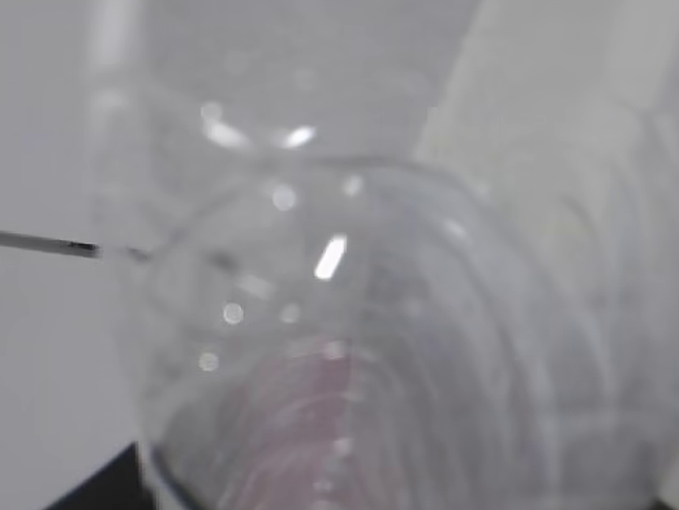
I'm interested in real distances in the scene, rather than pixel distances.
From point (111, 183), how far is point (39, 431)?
148 millimetres

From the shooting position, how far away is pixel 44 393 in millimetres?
368

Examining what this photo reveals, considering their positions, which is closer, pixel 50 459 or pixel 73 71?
pixel 73 71

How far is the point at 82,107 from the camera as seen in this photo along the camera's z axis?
1.113 feet

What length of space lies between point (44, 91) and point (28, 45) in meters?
0.025

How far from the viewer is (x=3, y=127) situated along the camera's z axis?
0.341 metres

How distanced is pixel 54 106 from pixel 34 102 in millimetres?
10

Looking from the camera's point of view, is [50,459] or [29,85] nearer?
[29,85]

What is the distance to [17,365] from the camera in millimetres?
363

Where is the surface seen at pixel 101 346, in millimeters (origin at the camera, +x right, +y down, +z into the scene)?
(-134, 51, 369)

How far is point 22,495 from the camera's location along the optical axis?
37.5 centimetres

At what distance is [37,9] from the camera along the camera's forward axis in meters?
0.333

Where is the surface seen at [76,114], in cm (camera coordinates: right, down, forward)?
(-13.8, -7.4, 34.1)

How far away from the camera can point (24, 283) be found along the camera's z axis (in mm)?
357

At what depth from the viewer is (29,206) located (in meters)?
0.348

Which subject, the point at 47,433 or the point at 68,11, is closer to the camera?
the point at 68,11

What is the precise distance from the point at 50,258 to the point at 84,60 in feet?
0.354

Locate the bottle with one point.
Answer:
(381,331)
